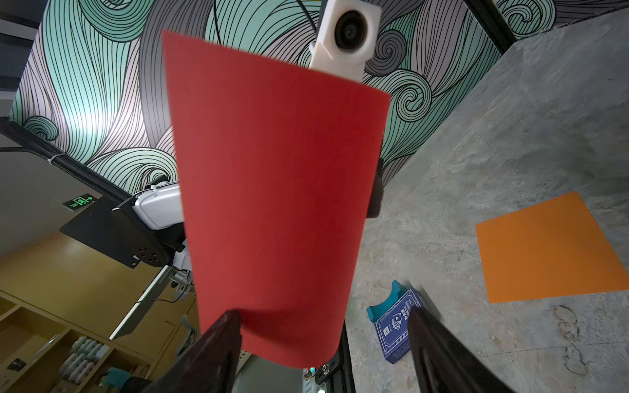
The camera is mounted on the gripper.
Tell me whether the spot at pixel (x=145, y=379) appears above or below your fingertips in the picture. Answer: Below
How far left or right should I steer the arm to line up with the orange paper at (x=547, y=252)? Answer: Right: 26 centimeters
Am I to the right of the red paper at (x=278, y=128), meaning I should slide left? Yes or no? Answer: Yes
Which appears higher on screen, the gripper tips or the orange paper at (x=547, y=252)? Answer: The orange paper at (x=547, y=252)
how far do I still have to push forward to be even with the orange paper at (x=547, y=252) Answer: 14 centimeters
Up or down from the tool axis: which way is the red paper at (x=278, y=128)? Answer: Up
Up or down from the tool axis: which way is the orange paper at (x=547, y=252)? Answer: Down
